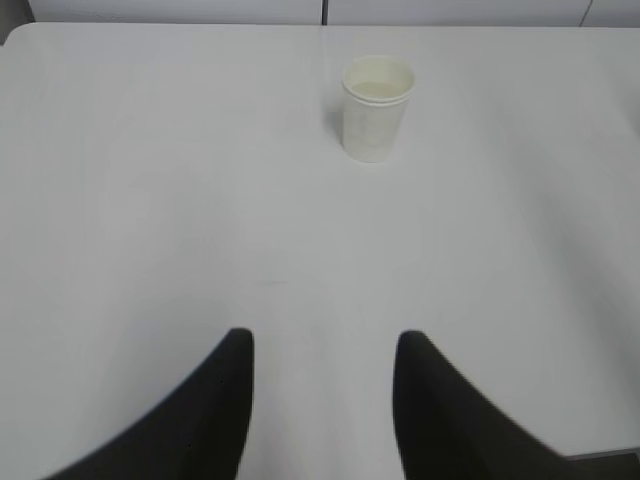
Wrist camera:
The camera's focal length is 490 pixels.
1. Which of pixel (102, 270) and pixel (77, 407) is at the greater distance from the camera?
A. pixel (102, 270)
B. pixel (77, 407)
A
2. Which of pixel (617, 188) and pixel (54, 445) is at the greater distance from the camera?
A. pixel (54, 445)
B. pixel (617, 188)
B
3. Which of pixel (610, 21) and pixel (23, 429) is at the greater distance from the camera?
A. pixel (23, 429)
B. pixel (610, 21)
B
